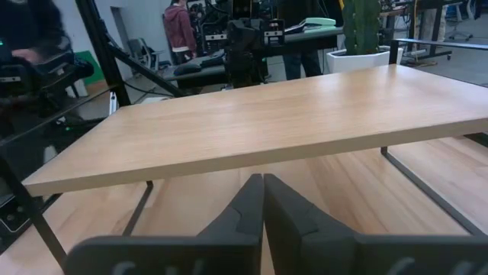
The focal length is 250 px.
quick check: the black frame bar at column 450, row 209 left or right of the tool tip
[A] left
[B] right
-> B
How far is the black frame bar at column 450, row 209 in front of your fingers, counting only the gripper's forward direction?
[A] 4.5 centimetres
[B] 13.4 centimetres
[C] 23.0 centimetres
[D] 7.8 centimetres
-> B
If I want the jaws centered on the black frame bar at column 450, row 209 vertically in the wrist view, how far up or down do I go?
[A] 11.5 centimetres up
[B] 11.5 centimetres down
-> B
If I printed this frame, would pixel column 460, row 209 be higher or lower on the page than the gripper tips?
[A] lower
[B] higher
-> A
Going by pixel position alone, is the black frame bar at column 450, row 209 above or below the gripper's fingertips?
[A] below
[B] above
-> A
